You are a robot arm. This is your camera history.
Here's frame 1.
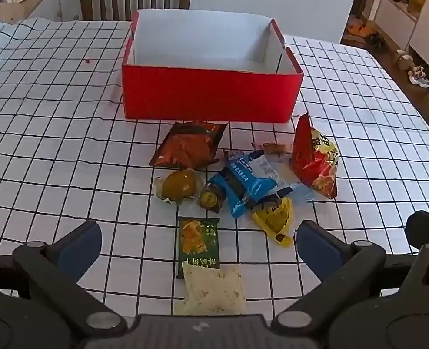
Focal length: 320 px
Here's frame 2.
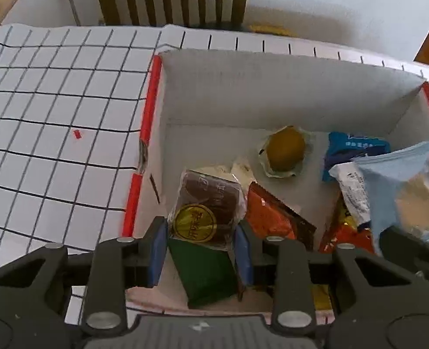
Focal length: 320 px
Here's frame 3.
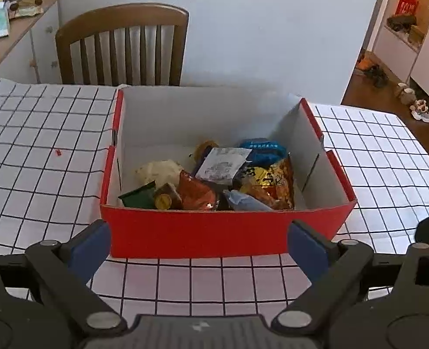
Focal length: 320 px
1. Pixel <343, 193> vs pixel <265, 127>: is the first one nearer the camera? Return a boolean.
True
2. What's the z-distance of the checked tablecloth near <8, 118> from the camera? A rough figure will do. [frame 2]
366 mm or so.
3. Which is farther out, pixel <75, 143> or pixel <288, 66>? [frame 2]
Pixel <75, 143>.
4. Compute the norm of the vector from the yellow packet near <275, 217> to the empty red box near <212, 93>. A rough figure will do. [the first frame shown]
It comes to 212 mm.
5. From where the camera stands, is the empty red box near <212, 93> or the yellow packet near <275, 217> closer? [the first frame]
It looks like the yellow packet is nearer.
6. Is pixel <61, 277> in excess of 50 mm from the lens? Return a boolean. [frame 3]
True
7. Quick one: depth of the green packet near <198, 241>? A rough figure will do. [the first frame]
Somewhere near 385 mm.
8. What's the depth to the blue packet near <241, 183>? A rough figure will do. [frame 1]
401 mm from the camera.
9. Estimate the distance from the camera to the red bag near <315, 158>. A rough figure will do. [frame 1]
426 mm or so.
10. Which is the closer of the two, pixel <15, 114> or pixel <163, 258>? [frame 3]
Pixel <163, 258> sits closer.
